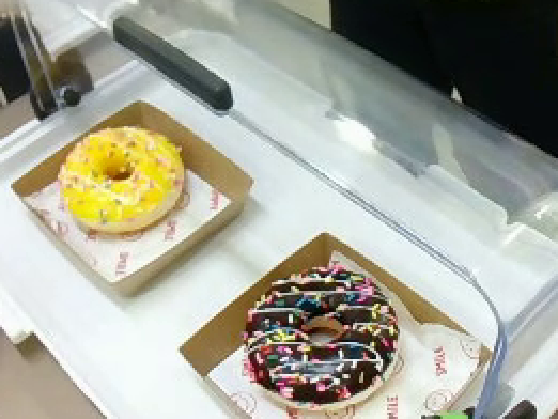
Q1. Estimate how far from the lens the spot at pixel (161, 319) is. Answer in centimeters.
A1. 51.7 centimeters

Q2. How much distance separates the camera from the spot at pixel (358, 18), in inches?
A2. 37.4 inches

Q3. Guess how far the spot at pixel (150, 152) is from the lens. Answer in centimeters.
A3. 57.4 centimeters

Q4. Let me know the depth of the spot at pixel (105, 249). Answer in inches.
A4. 21.9 inches

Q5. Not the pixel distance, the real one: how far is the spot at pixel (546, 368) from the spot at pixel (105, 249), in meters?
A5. 0.316 meters

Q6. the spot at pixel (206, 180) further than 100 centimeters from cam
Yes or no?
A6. no

